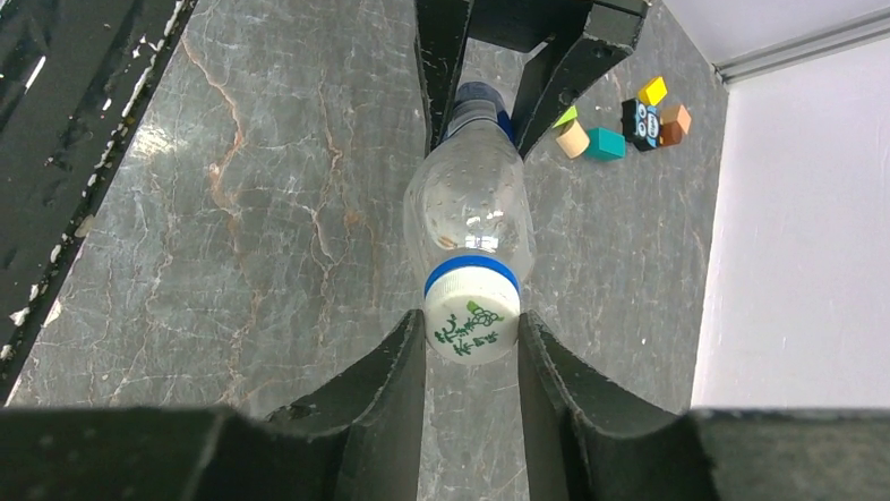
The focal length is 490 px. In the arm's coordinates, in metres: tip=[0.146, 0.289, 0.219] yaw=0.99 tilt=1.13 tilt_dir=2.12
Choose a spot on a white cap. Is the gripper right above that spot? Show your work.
White cap: pixel (471, 304)
Where the gripper would land: (472, 316)
Error right in the picture ≈ -0.003 m
Error up in the picture ≈ 0.004 m
Picture right, in the arm's axes = (cos(yaw), sin(yaw)) = (cos(0.99), sin(0.99)) = (0.549, 0.836)
Picture up, in the arm's axes = (-sin(yaw), cos(yaw)) = (-0.836, 0.549)
Move = error right × picture right + error up × picture up = -0.003 × (0.549, 0.836) + 0.004 × (-0.836, 0.549) = (-0.005, 0.000) m
Goal = tip + move = (0.146, 0.289) + (-0.005, 0.000) = (0.141, 0.289) m
Length of the move = √((-0.005)² + 0.000²) = 0.005 m
Lined up (within 0.02 m)? 0.005 < 0.02, so yes
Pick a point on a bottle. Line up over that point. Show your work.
Bottle: pixel (468, 226)
Where the gripper would land: (472, 316)
Error right in the picture ≈ 0.015 m
Error up in the picture ≈ 0.032 m
Picture right, in the arm's axes = (cos(yaw), sin(yaw)) = (cos(0.99), sin(0.99)) = (0.549, 0.836)
Picture up, in the arm's axes = (-sin(yaw), cos(yaw)) = (-0.836, 0.549)
Move = error right × picture right + error up × picture up = 0.015 × (0.549, 0.836) + 0.032 × (-0.836, 0.549) = (-0.019, 0.030) m
Goal = tip + move = (0.146, 0.289) + (-0.019, 0.030) = (0.127, 0.319) m
Length of the move = √((-0.019)² + 0.030²) = 0.036 m
Already lined up (within 0.02 m)? 0.036 ≥ 0.02, so no
